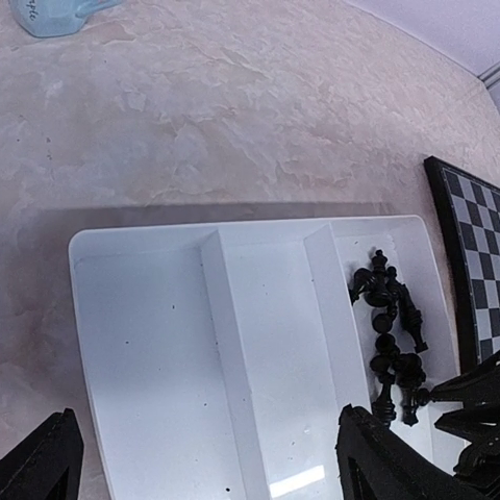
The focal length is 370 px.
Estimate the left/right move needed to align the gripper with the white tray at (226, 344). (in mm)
right by 13 millimeters
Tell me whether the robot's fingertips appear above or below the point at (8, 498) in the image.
above
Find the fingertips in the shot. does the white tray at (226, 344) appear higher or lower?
higher
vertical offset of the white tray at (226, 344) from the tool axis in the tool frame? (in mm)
down by 52 millimeters
